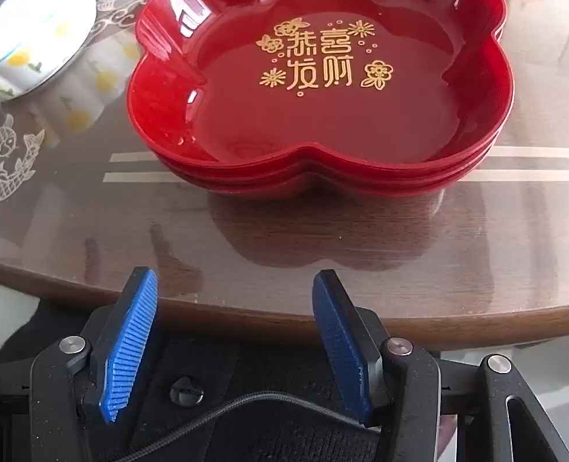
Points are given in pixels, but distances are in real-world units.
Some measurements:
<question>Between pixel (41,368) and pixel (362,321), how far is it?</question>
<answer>Just about 8 cm.</answer>
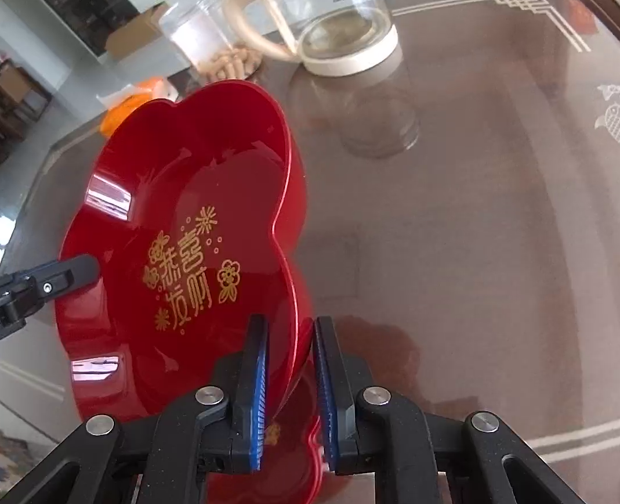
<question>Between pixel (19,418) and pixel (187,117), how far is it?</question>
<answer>Just about 58 cm.</answer>
